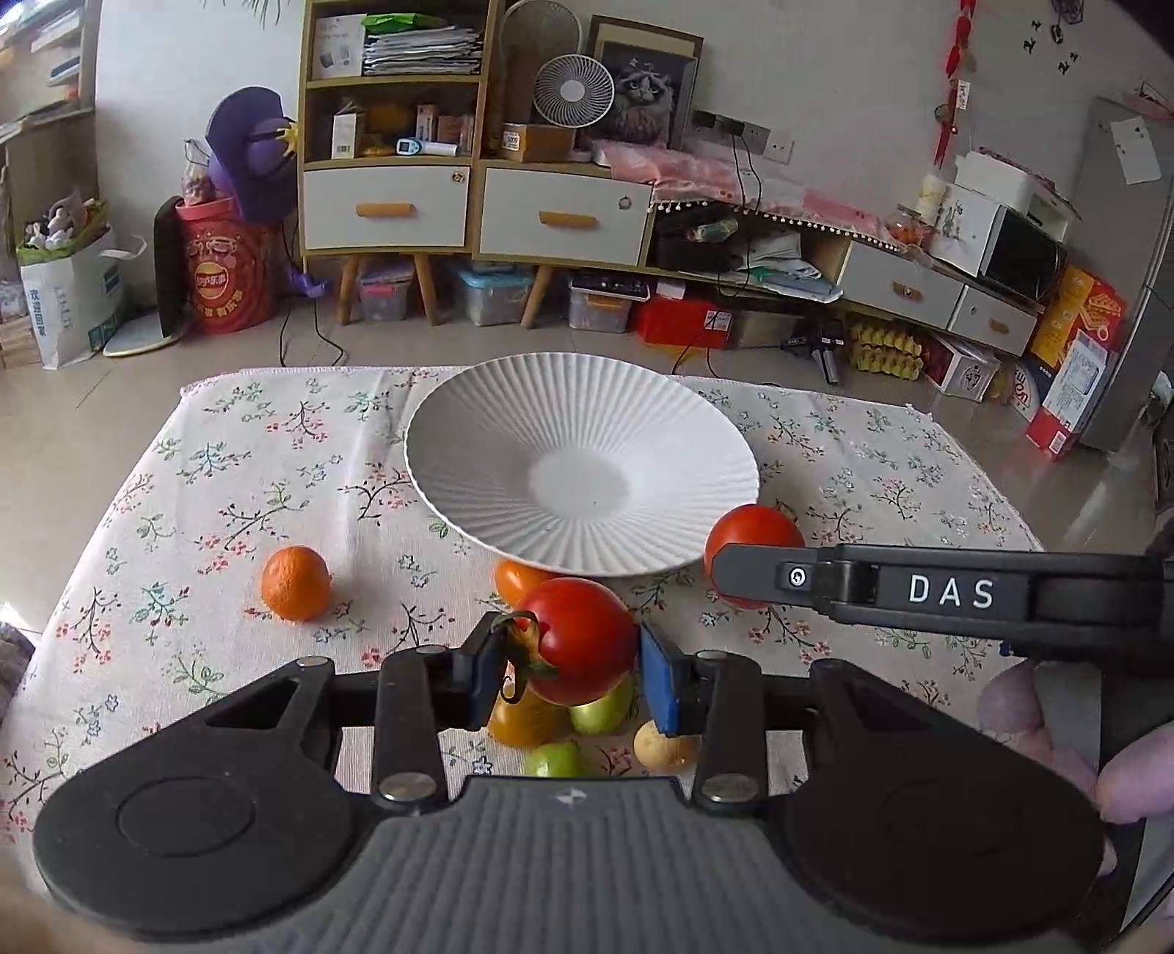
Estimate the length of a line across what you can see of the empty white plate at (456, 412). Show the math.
Real span ~ 20.6 cm
Opposite edges: (404, 444), (759, 486)
Span in pixels = sqrt((759 - 404)**2 + (486 - 444)**2) = 357 px
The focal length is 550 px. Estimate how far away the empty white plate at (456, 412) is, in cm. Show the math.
Distance = focal length * real span / span in pixels = 550 * 20.6 / 357 = 31.7 cm
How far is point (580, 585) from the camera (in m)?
0.155
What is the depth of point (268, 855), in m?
0.040
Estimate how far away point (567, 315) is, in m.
1.315
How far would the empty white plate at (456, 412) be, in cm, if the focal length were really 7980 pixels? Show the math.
Distance = focal length * real span / span in pixels = 7980 * 20.6 / 357 = 460.5 cm
